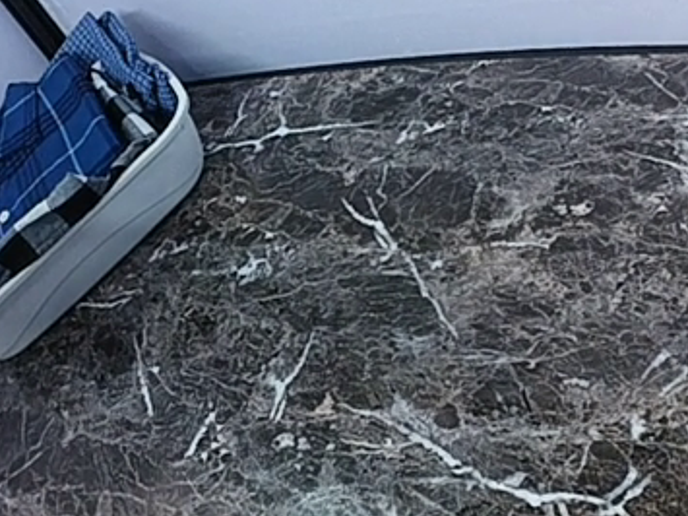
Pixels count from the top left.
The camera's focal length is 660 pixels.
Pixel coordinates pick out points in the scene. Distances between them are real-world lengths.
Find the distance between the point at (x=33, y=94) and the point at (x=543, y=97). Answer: 0.520 meters
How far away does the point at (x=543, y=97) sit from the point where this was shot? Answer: 0.518 meters
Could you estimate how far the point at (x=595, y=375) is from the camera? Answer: 0.368 meters
